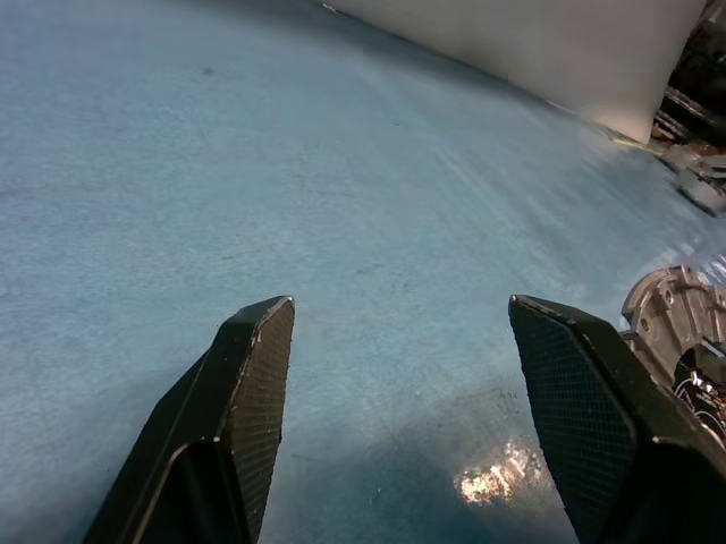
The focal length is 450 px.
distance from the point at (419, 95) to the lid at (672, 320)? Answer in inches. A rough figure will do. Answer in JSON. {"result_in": 12}
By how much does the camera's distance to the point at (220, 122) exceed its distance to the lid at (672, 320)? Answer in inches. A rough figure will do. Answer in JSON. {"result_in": 2}
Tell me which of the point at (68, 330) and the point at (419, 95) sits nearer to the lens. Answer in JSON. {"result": "point at (68, 330)"}
